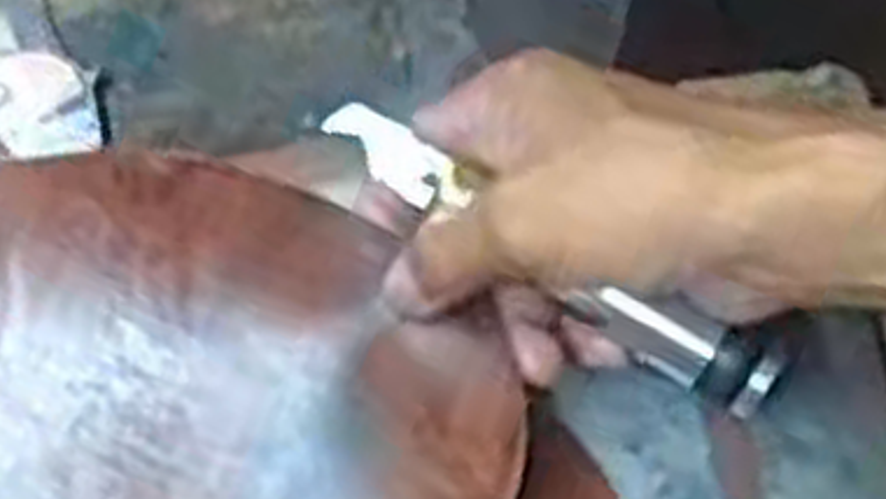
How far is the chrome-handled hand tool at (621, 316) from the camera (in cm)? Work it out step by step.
Opposite edges: (321, 131), (777, 392)
Real size parallel to the image plane ≈ 14.6 cm
Size in pixels = √((777 - 321)² + (392 - 131)²) = 525 px
Focal length ≈ 1810 px
Distance from the camera = focal length × real size / size in pixels = 1810 × 14.6 / 525 = 50.3 cm
